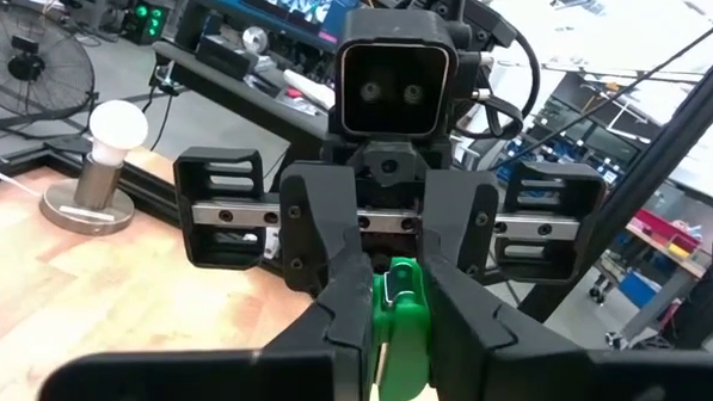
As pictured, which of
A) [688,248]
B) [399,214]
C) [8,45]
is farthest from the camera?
[688,248]

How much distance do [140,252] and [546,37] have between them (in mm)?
4645

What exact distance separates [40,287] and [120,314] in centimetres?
7.5

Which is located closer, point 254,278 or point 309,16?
point 254,278

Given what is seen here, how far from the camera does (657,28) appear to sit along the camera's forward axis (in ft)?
11.973

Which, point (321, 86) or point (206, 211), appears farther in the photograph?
point (321, 86)

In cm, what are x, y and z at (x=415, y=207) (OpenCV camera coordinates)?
(2.7, 0.3, 17.7)

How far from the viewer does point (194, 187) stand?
0.175 meters

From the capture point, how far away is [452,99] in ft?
0.590

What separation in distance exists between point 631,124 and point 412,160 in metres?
4.992

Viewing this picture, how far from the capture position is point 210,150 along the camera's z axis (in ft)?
0.554

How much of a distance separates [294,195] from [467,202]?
2.63 inches

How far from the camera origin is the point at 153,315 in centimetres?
40.2

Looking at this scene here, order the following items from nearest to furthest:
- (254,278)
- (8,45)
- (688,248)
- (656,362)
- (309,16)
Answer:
(656,362)
(254,278)
(309,16)
(8,45)
(688,248)

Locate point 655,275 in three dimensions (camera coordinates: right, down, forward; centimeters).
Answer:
(281.0, 70.3, 359.5)

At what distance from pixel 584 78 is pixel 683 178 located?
54.13 inches

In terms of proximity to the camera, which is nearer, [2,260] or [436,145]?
[436,145]

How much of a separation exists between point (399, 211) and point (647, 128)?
495.1cm

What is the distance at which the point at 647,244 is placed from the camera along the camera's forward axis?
3.599 metres

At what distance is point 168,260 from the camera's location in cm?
48.2

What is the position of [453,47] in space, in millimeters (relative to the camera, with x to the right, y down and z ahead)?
(39, -62, 156)

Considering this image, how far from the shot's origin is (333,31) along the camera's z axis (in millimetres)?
1228

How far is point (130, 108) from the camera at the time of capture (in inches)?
17.34
